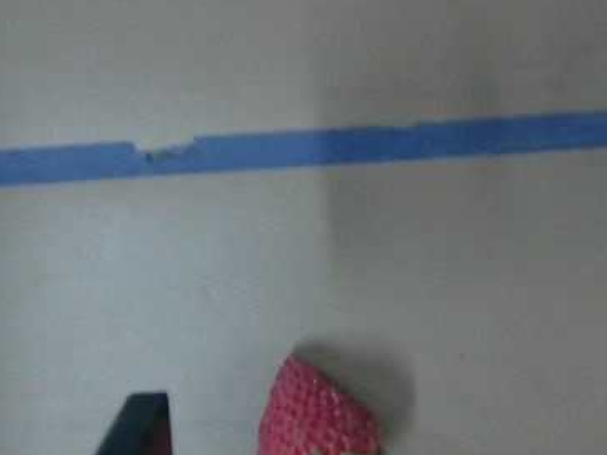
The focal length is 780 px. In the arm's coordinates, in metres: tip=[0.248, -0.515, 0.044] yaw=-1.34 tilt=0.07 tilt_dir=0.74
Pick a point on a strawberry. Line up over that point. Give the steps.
Strawberry: pixel (319, 439)
Going straight down, the gripper lands at: (395, 333)
Error right in the picture ≈ -0.020 m
Error up in the picture ≈ -0.018 m
Picture right, in the arm's axes = (cos(yaw), sin(yaw)) = (cos(-1.34), sin(-1.34)) = (0.229, -0.973)
Picture up, in the arm's axes = (-sin(yaw), cos(yaw)) = (0.973, 0.229)
Move = error right * picture right + error up * picture up = -0.020 * (0.229, -0.973) + (-0.018) * (0.973, 0.229) = (-0.022, 0.015) m
Target = tip + move = (0.248, -0.515) + (-0.022, 0.015) = (0.226, -0.500) m
Length of the move = sqrt((-0.022)^2 + 0.015^2) = 0.027 m
Lined up before moving (within 0.02 m)? 0.027 >= 0.02, so no
